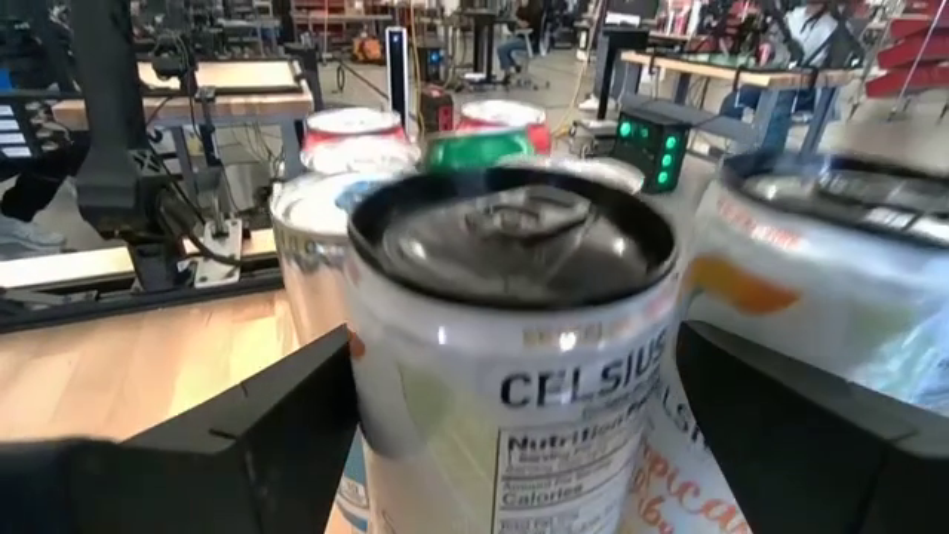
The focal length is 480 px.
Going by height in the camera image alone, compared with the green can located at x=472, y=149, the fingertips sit lower.
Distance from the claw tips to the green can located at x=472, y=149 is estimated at 15.1 centimeters.
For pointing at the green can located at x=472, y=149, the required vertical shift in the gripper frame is up.
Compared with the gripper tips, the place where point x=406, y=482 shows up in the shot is lower.
